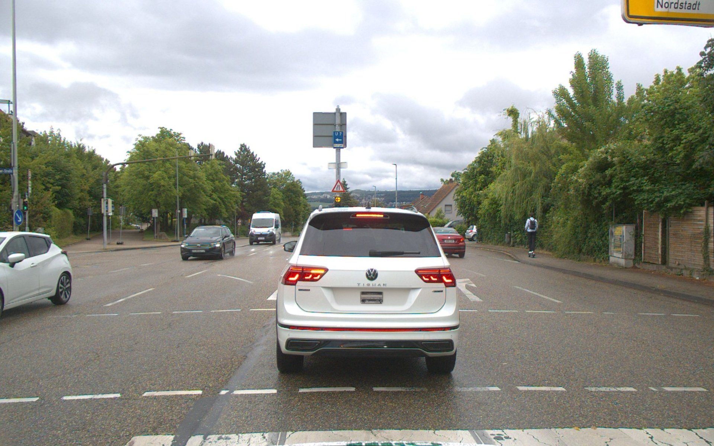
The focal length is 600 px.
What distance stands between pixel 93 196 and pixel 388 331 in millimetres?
63585

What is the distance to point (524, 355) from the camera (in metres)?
7.09

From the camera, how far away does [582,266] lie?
21.0 meters

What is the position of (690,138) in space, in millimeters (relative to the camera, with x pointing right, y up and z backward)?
(9134, 2158, -16744)

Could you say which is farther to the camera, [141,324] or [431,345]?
[141,324]

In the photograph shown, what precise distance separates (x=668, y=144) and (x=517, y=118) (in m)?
23.2

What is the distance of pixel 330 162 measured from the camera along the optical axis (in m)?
35.6

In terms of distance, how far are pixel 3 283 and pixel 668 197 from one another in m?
17.2

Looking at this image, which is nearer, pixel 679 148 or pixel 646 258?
pixel 679 148

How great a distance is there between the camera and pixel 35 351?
7398 millimetres

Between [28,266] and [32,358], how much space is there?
13.9 ft

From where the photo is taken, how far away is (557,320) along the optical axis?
9876 mm

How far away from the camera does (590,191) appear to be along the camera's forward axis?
2168 centimetres

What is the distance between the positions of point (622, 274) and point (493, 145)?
23.3 meters

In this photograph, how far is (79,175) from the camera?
5385 cm

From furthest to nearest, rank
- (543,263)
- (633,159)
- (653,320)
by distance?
(543,263)
(633,159)
(653,320)

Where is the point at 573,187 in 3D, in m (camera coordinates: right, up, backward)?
(7.57, 1.11, -21.52)

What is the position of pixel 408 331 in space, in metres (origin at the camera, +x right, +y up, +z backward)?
(0.41, -0.95, -5.36)

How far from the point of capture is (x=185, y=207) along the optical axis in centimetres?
6806

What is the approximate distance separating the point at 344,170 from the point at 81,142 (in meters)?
43.9

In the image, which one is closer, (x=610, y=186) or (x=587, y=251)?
(x=610, y=186)

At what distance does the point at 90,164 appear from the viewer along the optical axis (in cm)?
6672

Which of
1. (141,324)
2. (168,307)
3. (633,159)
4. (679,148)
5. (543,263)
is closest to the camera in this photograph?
(141,324)
